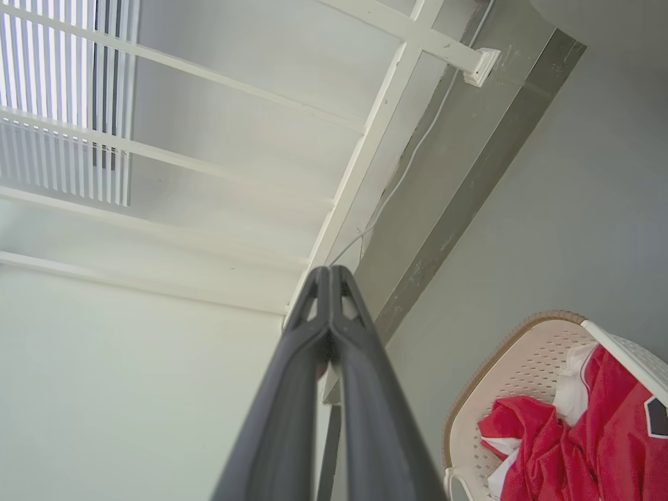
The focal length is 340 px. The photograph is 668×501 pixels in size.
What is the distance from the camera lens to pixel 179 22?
742 millimetres

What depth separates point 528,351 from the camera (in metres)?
0.423

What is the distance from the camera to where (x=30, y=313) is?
2.775 ft

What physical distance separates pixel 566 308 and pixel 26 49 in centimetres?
107.1

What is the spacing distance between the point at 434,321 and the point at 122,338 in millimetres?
824

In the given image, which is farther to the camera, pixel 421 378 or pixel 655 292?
pixel 421 378

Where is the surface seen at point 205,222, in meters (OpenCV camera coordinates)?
(-0.400, -0.088, 1.049)

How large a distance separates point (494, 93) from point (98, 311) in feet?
3.585

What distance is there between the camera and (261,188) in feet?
2.585

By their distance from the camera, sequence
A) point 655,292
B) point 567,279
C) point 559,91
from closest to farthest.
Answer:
point 655,292 → point 567,279 → point 559,91

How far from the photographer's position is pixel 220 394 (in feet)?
3.219

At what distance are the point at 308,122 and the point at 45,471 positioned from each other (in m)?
1.129

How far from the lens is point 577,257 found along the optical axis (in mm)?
511

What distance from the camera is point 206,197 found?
100.7 centimetres

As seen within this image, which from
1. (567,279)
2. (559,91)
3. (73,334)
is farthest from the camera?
(73,334)

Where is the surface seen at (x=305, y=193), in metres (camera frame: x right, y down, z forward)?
(-0.069, -0.139, 0.823)

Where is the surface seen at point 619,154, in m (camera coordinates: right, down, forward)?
(0.402, -0.136, 0.484)

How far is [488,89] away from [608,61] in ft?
0.638

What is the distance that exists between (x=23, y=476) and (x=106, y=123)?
0.894m

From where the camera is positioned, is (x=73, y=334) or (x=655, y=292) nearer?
(x=655, y=292)

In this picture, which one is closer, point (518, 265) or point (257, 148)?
point (518, 265)

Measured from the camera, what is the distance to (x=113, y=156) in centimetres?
79.6

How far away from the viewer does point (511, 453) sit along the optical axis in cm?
45.1
